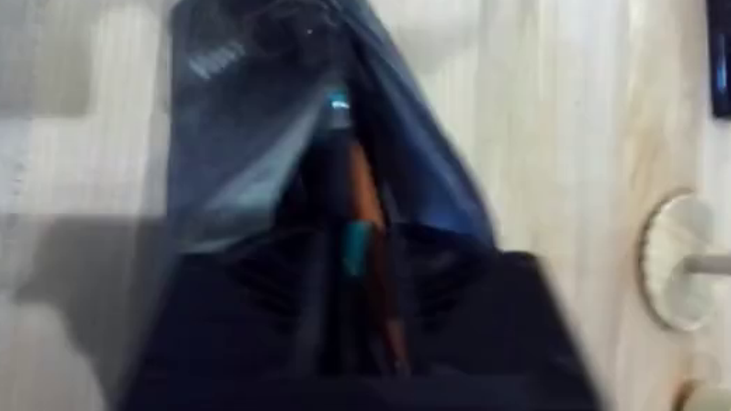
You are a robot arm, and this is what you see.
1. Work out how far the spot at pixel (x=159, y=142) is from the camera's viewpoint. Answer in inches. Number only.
9
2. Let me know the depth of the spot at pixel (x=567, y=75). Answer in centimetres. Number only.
35
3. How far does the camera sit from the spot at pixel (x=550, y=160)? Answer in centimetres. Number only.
34
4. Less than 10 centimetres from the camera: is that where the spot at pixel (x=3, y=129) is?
Nope.
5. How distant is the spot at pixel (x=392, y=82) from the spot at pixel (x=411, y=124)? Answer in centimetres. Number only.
2
